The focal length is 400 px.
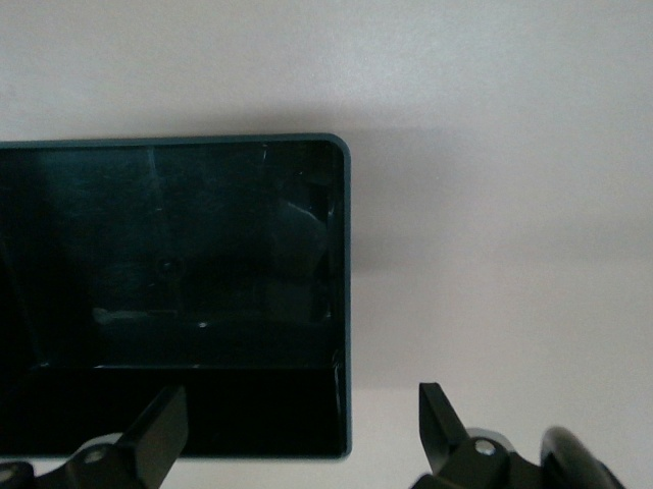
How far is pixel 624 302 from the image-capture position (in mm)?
362

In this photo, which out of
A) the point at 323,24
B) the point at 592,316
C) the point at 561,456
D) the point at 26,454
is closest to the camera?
the point at 561,456

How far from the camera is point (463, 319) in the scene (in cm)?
37.4

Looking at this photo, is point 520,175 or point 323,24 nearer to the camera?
point 323,24

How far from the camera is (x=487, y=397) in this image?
1.329 ft

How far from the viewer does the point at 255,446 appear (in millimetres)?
314

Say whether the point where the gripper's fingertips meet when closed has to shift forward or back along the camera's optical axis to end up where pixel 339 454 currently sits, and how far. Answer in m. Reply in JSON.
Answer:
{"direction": "forward", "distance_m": 0.139}

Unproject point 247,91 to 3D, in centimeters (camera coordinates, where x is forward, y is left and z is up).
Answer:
(31.0, 6.4, 12.2)

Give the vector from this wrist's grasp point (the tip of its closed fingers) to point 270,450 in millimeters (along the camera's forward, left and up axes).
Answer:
(146, 35, -102)

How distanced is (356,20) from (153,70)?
0.161m

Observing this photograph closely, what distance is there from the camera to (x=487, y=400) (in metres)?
0.406

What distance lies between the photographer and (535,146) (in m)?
0.317

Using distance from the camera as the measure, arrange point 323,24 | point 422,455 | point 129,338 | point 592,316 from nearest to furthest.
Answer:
point 323,24 < point 592,316 < point 129,338 < point 422,455

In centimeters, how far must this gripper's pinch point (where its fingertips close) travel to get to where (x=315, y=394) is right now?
21.1

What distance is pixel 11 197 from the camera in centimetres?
34.5

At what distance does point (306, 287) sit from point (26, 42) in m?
0.296

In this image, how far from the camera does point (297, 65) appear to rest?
30.2 cm

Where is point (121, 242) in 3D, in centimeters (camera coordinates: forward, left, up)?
(35.7, 18.8, 0.3)

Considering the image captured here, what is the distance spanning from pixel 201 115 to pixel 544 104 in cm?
27.1

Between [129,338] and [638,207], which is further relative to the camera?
[129,338]

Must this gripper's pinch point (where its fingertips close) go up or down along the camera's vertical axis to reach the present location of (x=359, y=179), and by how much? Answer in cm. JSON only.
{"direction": "up", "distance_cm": 11.6}

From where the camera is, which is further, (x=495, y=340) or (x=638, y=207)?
(x=495, y=340)

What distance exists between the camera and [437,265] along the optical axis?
356 mm

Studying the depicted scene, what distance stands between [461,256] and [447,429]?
256 mm

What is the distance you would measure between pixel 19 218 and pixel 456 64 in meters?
0.395

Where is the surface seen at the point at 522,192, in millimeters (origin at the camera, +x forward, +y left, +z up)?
(330, -163, 46)

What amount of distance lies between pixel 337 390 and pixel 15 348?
0.308 meters
